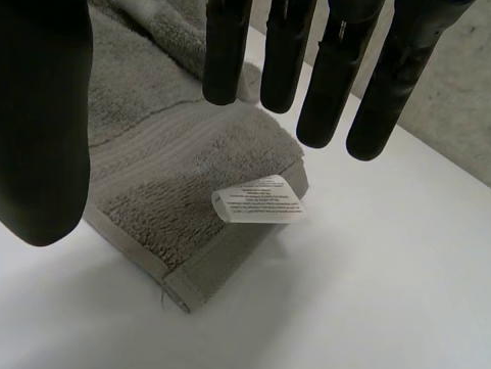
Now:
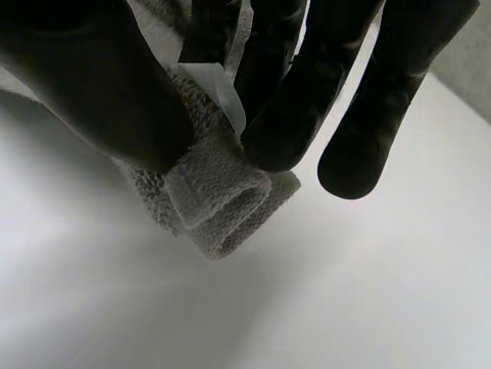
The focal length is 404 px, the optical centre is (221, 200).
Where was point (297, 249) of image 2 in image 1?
[351, 367]
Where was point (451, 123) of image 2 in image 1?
[435, 173]
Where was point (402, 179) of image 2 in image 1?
[420, 245]
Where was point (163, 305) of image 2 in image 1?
out of view
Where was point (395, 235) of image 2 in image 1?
[440, 319]
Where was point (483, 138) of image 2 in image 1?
[466, 186]
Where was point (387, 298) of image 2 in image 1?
out of view
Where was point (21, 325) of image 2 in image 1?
out of view
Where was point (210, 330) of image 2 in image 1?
out of view
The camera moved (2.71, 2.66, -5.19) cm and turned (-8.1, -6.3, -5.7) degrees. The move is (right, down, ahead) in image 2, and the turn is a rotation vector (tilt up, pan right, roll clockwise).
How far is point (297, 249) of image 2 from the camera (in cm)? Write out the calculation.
Same point in image 1: (351, 367)
Lens distortion: small
Corrected for the turn = (351, 367) rotated by (8.1, 6.3, 5.7) degrees = (380, 322)
Shift in x = 380 - 297 = 83 px
Pixels from centre = 380 - 221 = 159 px
Depth = (focal length * move right - pixels from centre * move ahead) / shift = (404 * 2.71 - 159 * (-5.19)) / 83 = (1094.84 - (-825.21)) / 83 = 1920.05 / 83 = 23.1 cm
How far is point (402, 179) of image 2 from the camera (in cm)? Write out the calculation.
Same point in image 1: (420, 245)
Lens distortion: small
Corrected for the turn = (420, 245) rotated by (8.1, 6.3, 5.7) degrees = (473, 212)
Shift in x = 473 - 402 = 71 px
Pixels from centre = 473 - 221 = 252 px
Depth = (focal length * move right - pixels from centre * move ahead) / shift = (404 * 2.71 - 252 * (-5.19)) / 71 = (1094.84 - (-1307.88)) / 71 = 2402.72 / 71 = 33.8 cm
